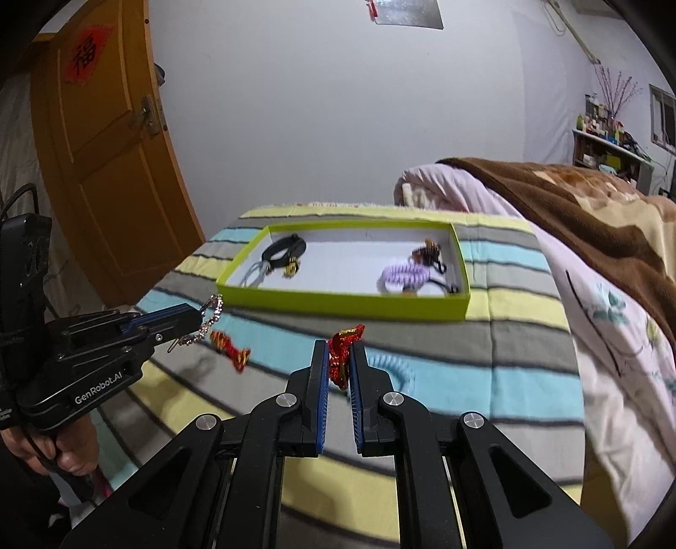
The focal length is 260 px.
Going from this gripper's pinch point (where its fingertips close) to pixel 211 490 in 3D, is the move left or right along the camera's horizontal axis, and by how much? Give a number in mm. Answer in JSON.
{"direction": "left", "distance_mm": 34}

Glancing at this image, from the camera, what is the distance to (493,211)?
45.4 cm

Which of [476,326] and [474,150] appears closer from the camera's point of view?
[476,326]

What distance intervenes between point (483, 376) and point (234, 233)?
0.469 meters

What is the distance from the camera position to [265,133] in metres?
1.103

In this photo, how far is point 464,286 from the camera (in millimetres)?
233

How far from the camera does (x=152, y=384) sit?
0.215m

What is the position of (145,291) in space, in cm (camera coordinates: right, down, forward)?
(-109.7, 4.3, 121.2)

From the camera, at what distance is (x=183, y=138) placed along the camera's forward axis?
1.030 m

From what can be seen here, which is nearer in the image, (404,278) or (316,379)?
(316,379)

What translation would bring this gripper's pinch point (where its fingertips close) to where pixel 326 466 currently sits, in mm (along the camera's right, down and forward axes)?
(-8, 91, 20)

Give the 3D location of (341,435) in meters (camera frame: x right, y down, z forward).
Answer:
(0.004, 0.111, 0.167)

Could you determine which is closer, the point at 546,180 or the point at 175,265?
the point at 546,180

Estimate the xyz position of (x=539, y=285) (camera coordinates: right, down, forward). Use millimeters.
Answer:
(239, 2, 238)

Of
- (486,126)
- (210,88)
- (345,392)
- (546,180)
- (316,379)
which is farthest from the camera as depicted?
(486,126)

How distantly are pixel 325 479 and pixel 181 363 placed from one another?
194 mm

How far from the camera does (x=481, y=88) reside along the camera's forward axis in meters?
1.007

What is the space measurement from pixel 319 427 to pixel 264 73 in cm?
138.3

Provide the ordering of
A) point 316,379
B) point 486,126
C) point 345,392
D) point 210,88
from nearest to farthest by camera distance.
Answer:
point 316,379, point 345,392, point 210,88, point 486,126

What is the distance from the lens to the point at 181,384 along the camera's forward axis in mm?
216

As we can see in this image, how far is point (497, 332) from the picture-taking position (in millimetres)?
206

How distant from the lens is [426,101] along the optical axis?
3.508ft

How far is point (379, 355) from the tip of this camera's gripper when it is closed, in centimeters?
9.6

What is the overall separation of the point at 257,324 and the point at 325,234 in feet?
0.566

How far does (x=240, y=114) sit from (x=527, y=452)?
1.445 metres

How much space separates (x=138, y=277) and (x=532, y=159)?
2632mm

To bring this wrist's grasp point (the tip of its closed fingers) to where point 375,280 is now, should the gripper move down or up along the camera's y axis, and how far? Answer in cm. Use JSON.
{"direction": "up", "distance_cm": 4.0}
